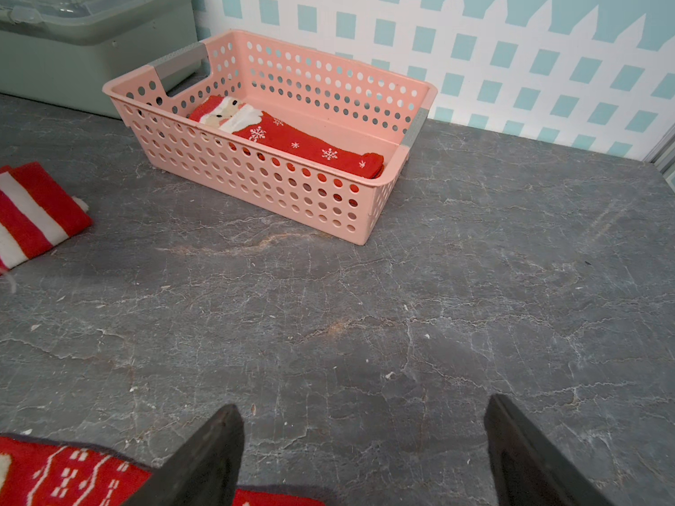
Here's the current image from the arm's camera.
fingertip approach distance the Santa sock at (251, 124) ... 34.4 centimetres
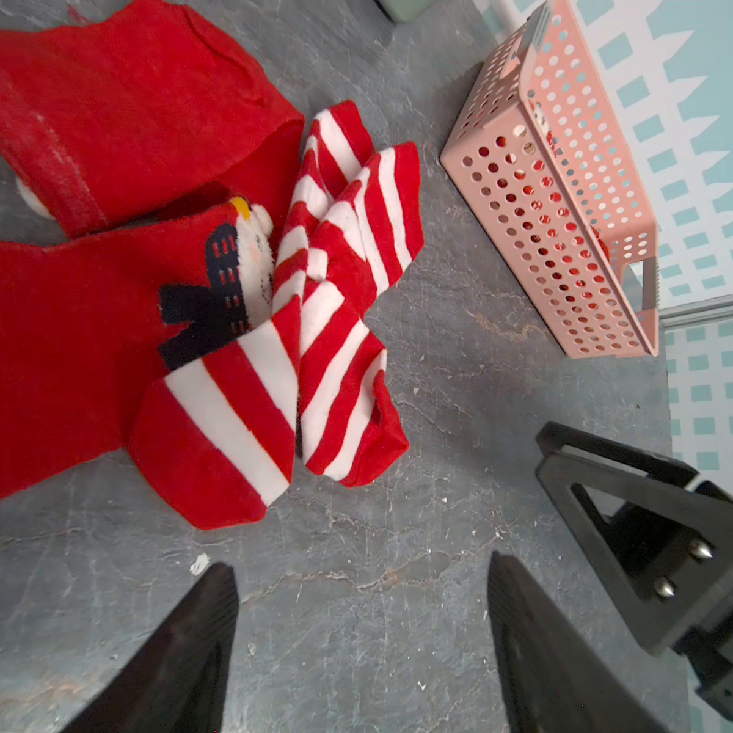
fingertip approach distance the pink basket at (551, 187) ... 27.9 centimetres
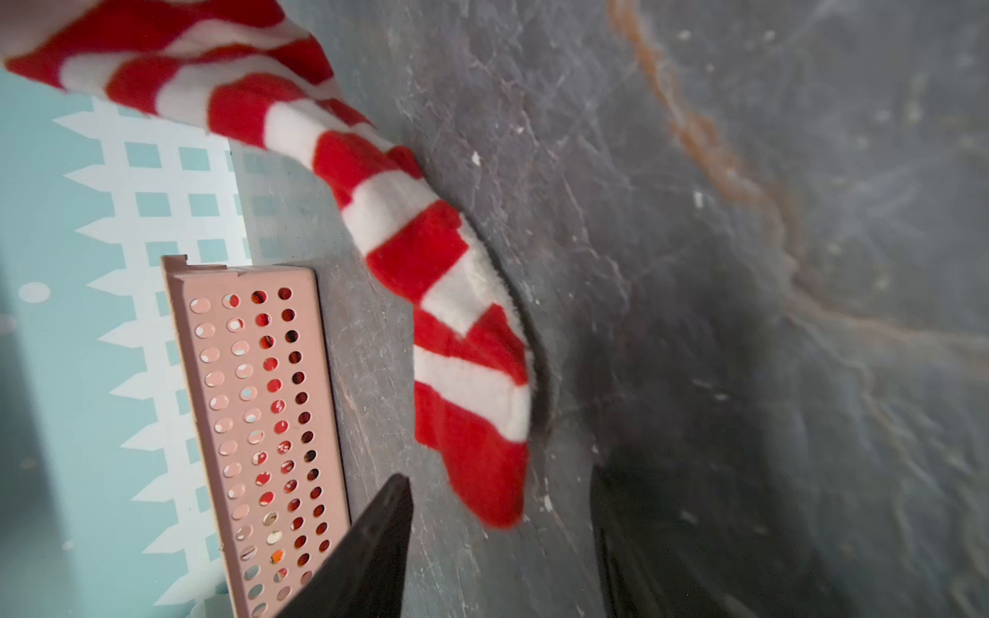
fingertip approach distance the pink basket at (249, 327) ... 13.5 centimetres
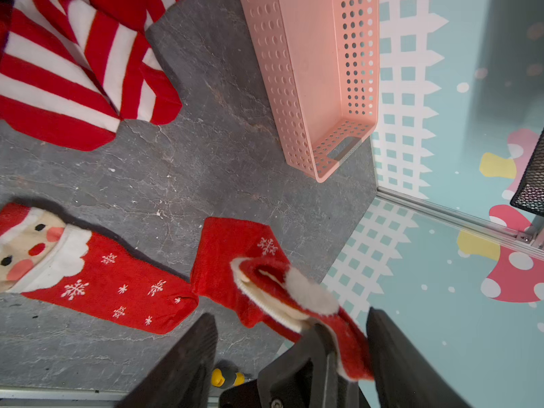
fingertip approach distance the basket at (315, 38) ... 40.4 centimetres
